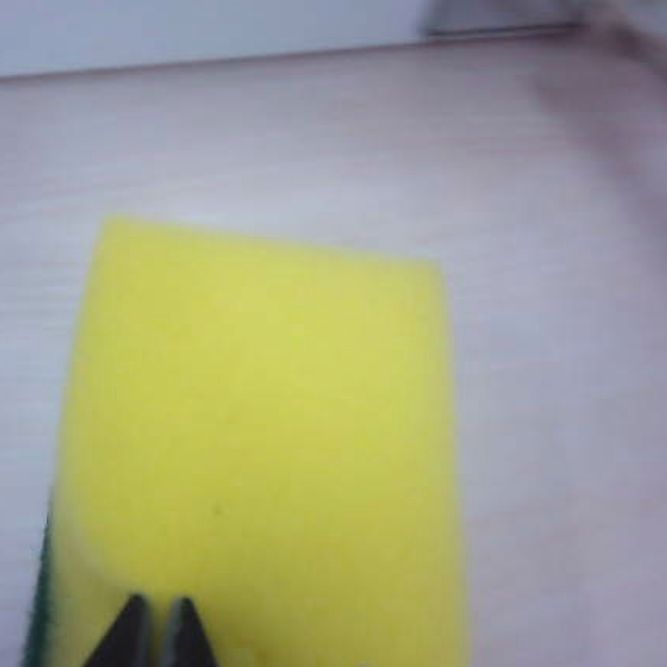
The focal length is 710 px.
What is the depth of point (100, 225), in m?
0.171
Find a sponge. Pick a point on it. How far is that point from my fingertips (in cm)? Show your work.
Where the fingertips would meet: at (160, 609), depth ≈ 9.5 cm
Sponge: at (256, 463), depth ≈ 13.8 cm
Forward = object depth - fingertip depth = 13.8 - 9.5 = 4.3 cm
Right of the fingertips ≈ 1.4 cm
Down from the fingertips ≈ -1.1 cm
Straight-line distance = sqrt(forward^2 + right^2 + down^2) = sqrt(4.3^2 + 1.4^2 + (-1.1)^2) = 4.7 cm
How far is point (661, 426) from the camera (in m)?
0.155
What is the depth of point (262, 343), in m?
0.153
